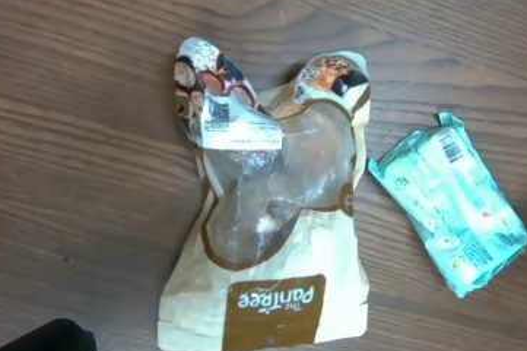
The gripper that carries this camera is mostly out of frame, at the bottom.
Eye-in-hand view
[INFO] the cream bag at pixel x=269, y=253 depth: 315 mm
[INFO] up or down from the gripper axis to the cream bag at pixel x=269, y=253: down
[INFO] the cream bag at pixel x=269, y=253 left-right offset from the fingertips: 30 mm left
